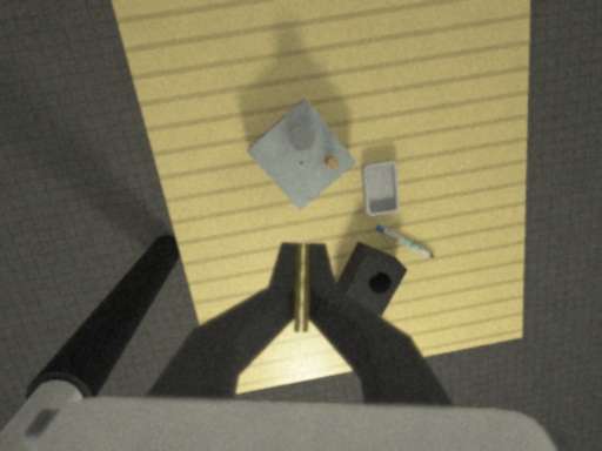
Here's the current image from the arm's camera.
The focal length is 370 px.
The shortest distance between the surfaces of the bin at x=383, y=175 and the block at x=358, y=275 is 4 centimetres.
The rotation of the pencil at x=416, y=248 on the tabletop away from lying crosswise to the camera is 29 deg.
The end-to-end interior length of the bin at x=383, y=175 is 6 centimetres.
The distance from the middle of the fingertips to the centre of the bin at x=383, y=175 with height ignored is 15 centimetres.
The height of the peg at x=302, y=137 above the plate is 3 centimetres.
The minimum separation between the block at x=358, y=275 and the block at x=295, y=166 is 10 centimetres.
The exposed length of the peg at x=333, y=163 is 3 centimetres.
